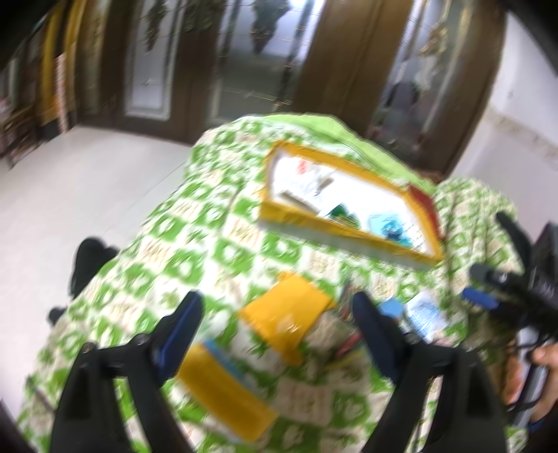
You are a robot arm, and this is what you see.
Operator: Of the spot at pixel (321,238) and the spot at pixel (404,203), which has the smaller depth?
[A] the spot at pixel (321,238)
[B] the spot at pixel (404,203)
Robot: A
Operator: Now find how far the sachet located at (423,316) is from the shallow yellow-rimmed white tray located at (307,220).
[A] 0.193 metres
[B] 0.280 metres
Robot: A
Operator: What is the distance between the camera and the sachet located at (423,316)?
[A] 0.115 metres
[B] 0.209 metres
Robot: B
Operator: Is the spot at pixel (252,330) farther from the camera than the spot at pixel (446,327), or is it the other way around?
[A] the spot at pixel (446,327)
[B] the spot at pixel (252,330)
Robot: A
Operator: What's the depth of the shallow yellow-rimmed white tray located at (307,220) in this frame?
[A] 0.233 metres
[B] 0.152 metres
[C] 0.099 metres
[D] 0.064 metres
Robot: A
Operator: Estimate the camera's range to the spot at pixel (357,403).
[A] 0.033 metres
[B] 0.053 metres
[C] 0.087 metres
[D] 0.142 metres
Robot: D
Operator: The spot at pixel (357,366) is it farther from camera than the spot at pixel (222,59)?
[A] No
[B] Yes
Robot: A
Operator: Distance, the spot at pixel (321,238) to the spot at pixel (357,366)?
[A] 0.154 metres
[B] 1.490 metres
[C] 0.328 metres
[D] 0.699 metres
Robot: A
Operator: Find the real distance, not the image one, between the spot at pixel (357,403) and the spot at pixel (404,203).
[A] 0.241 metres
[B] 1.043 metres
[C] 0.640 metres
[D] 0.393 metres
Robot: D
